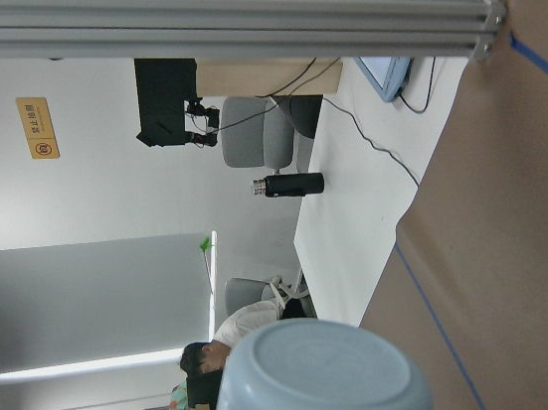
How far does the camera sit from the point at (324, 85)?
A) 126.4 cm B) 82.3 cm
A) 126.4 cm
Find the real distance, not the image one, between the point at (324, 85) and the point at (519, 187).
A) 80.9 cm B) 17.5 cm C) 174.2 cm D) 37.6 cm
A) 80.9 cm
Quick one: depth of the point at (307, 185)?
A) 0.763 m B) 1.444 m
B) 1.444 m
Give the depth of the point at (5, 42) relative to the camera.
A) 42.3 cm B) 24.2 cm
A) 42.3 cm
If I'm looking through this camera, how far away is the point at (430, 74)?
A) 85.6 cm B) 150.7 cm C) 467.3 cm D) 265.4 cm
A) 85.6 cm
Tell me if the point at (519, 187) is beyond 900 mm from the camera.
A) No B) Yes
A) No
